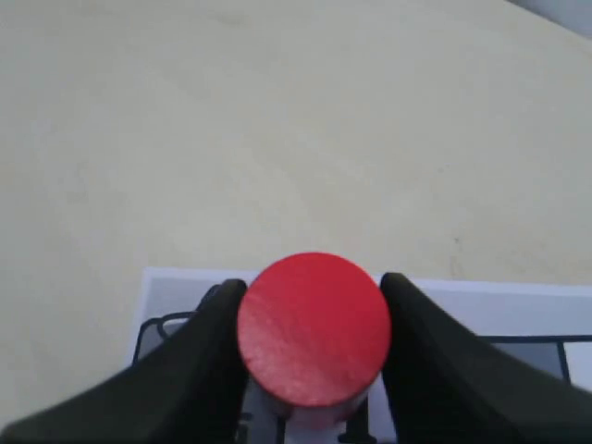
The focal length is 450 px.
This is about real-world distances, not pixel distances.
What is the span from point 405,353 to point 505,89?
17.9 centimetres

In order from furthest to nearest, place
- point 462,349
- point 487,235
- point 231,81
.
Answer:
point 231,81 > point 487,235 > point 462,349

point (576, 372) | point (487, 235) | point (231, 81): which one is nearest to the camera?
point (576, 372)

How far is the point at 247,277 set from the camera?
176mm

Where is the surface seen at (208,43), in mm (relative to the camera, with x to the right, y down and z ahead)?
(-47, -88, 250)

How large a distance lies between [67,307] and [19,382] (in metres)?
0.028

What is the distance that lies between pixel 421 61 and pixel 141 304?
0.179m

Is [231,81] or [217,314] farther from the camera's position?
[231,81]

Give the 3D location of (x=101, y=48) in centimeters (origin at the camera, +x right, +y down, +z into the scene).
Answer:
(-10.5, -8.4, 24.9)

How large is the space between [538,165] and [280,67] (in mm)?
132

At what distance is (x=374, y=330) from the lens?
0.098 metres

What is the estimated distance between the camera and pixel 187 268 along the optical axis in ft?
0.584

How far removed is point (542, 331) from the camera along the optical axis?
0.163 metres

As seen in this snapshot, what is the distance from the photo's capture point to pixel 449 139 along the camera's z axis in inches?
8.27

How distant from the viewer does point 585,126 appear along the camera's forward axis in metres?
0.213

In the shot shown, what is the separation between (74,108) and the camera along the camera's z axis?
8.87 inches

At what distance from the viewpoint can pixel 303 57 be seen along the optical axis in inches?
9.51

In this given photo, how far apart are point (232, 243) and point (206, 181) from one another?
34mm

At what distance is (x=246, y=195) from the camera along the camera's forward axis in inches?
7.70

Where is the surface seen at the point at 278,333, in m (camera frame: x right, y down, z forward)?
(-0.003, 0.028, 0.097)

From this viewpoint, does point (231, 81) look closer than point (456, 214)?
No

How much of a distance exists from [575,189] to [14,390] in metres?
0.228

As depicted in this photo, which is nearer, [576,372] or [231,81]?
[576,372]
